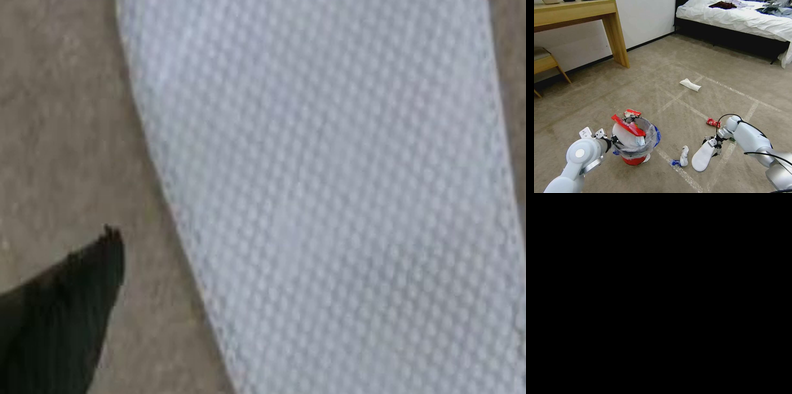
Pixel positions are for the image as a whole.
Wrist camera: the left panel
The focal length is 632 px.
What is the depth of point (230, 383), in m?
0.209
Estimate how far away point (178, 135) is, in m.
0.202
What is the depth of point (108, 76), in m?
0.208
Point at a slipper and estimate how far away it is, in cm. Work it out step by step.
Position in the image: (331, 178)
Edge pixels: (186, 257), (516, 201)
Size in pixels = sqrt((516 - 186)**2 + (257 - 201)**2) = 335 px
Actual size ~ 10.6 cm
Depth = focal length * actual size / size in pixels = 632 * 10.6 / 335 = 20.0 cm
